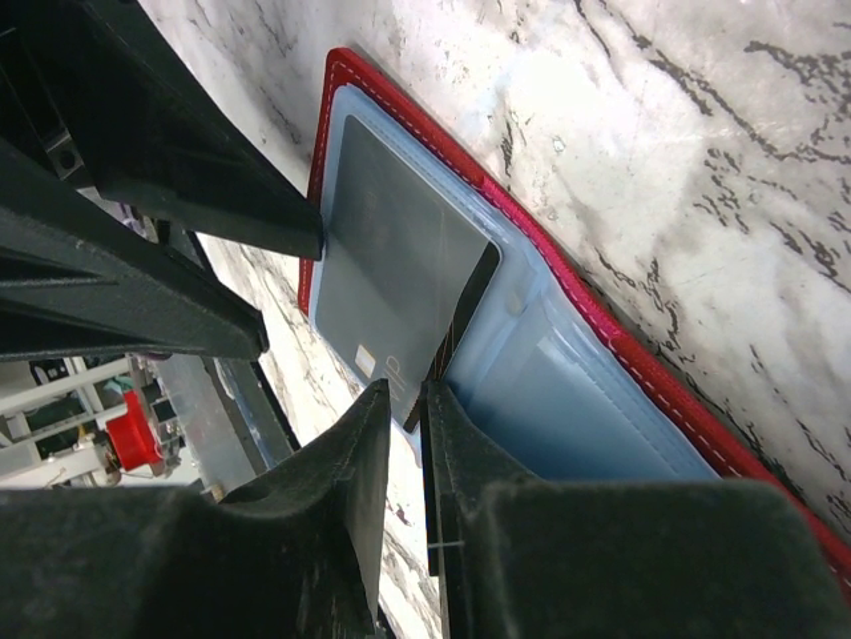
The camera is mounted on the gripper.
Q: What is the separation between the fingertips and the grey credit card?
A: approx. 38 millimetres
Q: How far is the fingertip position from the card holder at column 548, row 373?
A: approx. 53 millimetres
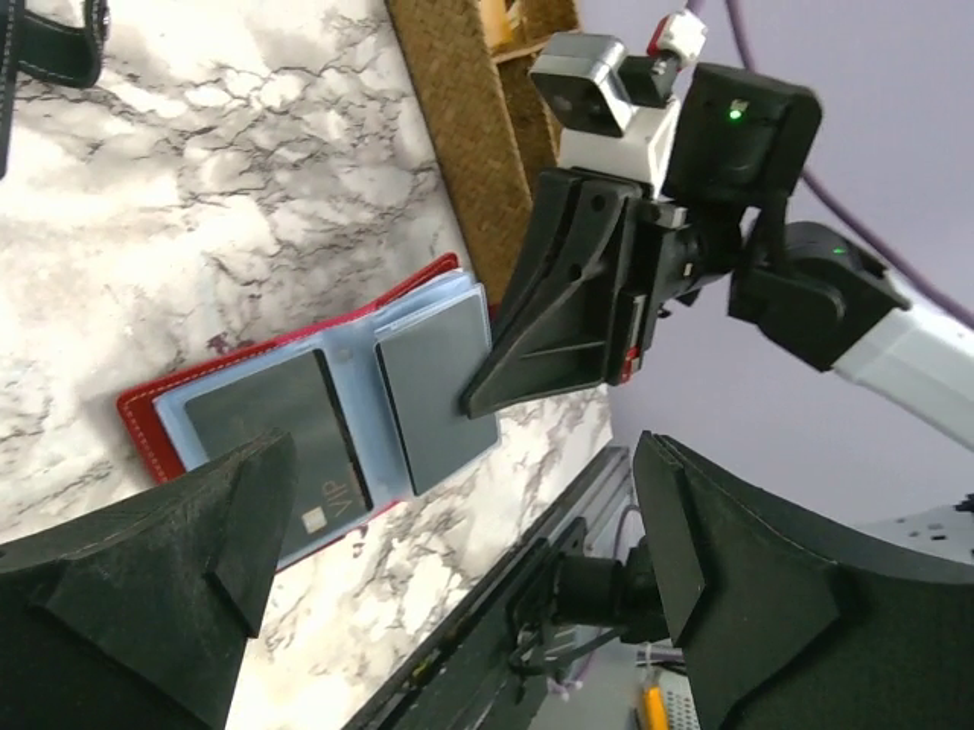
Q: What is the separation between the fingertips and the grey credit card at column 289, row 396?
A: approx. 109 millimetres
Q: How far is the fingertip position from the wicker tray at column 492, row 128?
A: approx. 316 millimetres
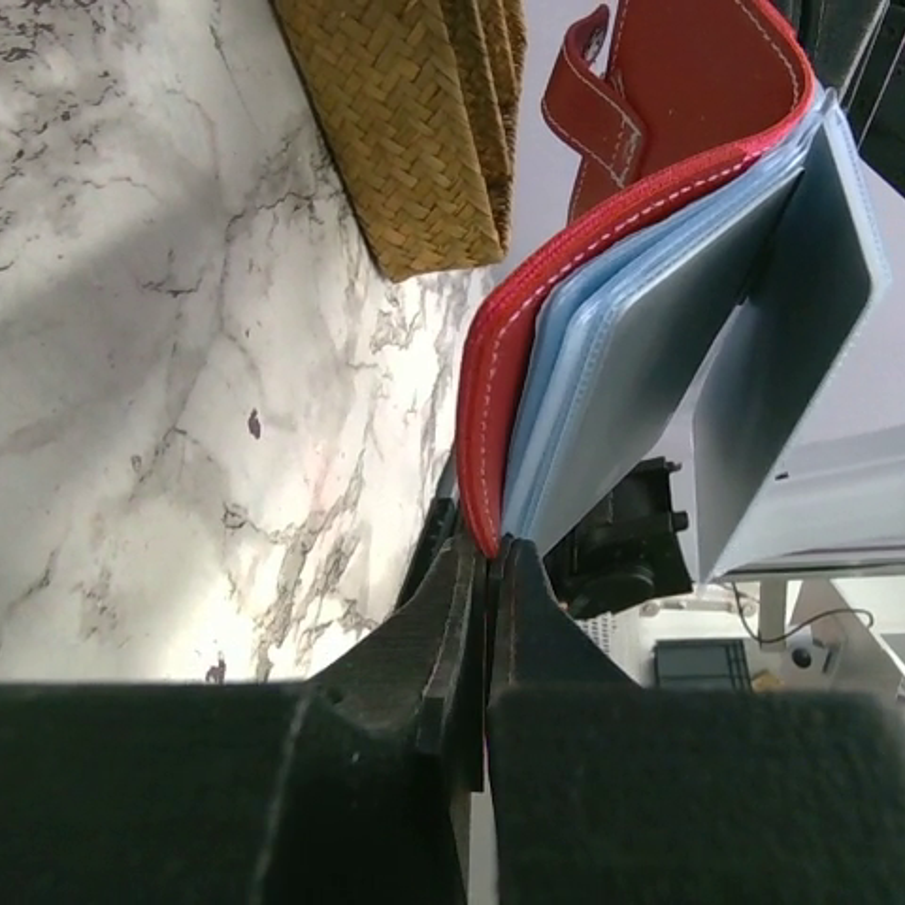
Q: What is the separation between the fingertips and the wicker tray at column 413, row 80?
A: approx. 220 millimetres
